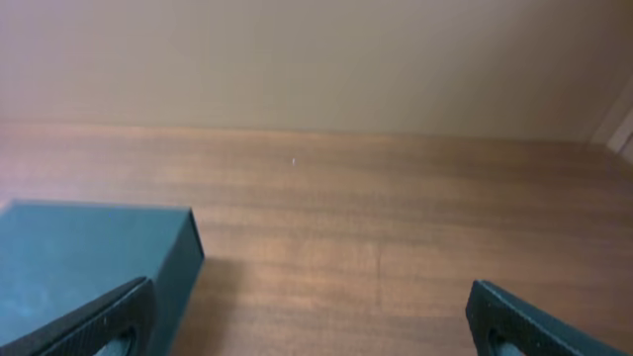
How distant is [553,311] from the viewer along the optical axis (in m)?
0.340

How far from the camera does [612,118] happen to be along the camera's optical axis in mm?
601

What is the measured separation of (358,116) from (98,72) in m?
0.500

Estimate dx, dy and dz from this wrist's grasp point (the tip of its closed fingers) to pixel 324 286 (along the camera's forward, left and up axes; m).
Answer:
(0.266, -0.013, -0.088)

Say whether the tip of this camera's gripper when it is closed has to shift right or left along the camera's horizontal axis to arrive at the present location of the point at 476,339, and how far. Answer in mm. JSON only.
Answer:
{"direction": "right", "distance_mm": 47}

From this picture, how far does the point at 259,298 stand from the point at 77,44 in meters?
0.563

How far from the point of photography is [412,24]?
0.524 metres

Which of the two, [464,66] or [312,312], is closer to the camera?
[312,312]

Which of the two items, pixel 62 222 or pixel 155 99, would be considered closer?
pixel 62 222

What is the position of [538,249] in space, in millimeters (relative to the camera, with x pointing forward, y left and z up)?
(408, -289, -94)

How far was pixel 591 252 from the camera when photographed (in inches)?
16.01

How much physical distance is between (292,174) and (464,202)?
0.271 meters

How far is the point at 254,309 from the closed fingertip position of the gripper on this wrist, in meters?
0.271

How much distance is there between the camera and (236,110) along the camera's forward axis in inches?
24.81

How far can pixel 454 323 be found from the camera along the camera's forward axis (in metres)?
0.327

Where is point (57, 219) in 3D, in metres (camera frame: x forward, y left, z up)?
(0.324, 0.261, -0.043)

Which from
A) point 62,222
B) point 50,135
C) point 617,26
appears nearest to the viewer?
point 62,222

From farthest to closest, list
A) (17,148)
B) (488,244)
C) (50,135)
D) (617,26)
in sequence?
(50,135) → (17,148) → (617,26) → (488,244)

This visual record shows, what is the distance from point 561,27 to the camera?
51.5 cm

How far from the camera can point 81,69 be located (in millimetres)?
597

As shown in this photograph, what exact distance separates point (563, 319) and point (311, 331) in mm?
264

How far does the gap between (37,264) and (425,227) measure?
42.7cm

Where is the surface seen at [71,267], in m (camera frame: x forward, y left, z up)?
(0.278, 0.212, -0.079)

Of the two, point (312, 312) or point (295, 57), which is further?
point (295, 57)

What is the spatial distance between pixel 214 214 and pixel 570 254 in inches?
18.54

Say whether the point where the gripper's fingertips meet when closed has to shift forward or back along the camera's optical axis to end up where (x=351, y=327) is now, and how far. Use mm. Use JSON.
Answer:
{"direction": "forward", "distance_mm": 227}

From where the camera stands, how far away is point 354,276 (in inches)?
14.68
